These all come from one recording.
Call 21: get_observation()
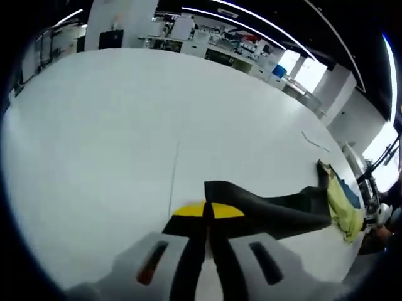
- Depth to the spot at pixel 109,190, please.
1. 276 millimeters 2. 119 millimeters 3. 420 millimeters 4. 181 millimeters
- 2
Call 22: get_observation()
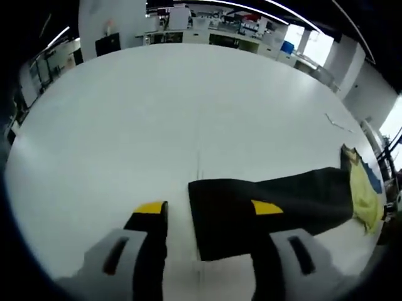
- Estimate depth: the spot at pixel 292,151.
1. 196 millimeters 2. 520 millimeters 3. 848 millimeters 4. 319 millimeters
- 1
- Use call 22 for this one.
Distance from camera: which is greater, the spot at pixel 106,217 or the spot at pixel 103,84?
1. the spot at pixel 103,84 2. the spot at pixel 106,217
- 1
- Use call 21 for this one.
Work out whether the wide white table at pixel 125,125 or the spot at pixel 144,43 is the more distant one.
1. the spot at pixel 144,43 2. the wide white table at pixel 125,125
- 1
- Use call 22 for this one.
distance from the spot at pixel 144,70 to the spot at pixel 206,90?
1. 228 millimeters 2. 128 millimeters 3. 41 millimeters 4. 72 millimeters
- 1
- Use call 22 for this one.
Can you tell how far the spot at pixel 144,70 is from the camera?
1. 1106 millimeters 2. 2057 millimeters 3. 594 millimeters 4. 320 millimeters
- 4
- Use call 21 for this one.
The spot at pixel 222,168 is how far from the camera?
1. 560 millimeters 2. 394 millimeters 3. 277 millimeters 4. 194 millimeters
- 4
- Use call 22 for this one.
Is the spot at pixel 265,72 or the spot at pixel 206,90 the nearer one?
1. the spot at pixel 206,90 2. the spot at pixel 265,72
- 1
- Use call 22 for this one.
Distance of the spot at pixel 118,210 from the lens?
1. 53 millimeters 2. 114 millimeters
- 2
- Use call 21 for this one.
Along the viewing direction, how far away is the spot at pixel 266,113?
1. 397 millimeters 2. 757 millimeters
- 1
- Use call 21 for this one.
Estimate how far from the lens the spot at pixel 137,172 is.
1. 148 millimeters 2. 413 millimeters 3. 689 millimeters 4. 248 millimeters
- 1
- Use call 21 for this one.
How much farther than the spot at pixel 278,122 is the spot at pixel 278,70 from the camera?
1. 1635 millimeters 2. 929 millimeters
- 1
